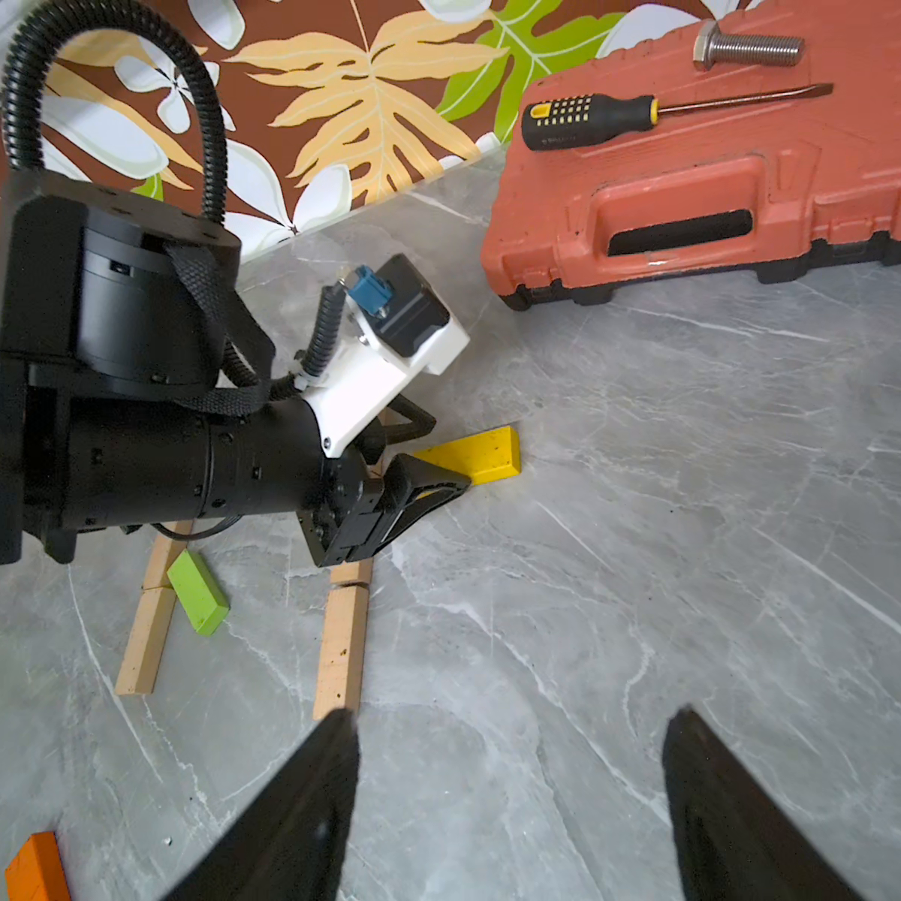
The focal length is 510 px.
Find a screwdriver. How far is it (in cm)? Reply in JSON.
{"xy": [587, 120], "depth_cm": 33.9}
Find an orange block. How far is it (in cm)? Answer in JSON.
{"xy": [37, 871], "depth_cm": 35.3}
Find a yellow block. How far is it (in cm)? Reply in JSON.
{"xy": [482, 455], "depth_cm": 34.2}
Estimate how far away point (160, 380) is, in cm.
19.2
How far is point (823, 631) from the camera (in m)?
0.240
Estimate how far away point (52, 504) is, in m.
0.189
